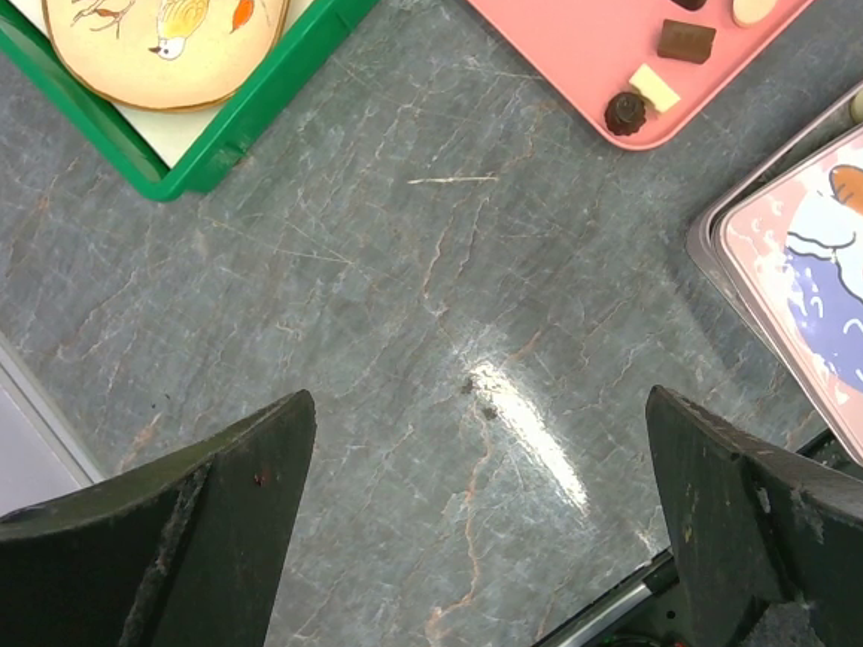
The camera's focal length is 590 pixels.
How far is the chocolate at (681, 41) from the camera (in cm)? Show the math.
Actual size ~ 3.5 cm
Edges: (660, 37), (712, 47)
Apparent size = sqrt((712 - 660)**2 + (47 - 37)**2) = 53 px
Distance = focal length * actual size / apparent size = 590 * 3.5 / 53 = 39.0 cm
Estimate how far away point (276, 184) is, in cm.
45.5
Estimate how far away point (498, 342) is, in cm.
43.8
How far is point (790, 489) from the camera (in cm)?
8.1
